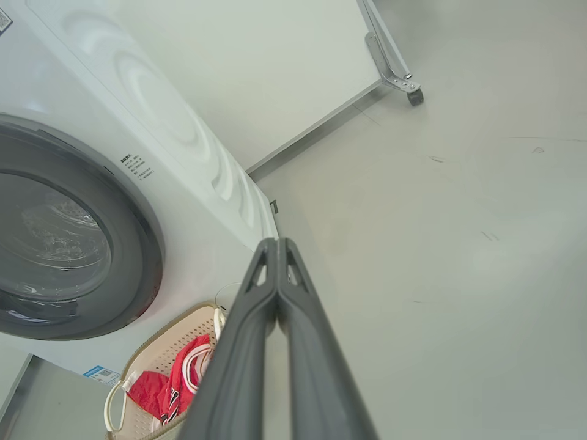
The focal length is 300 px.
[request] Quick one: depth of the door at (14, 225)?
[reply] around 0.512 m
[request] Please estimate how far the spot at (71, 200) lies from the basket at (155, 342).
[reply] around 0.354 m
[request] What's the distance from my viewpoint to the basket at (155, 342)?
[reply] around 0.633 m
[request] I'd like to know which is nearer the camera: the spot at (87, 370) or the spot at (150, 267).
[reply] the spot at (150, 267)
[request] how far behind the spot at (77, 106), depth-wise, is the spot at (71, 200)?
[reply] around 0.083 m
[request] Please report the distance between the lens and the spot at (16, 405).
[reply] around 1.006 m
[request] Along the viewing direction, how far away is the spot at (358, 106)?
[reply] around 1.188 m
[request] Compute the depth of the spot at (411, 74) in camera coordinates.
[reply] around 1.098 m
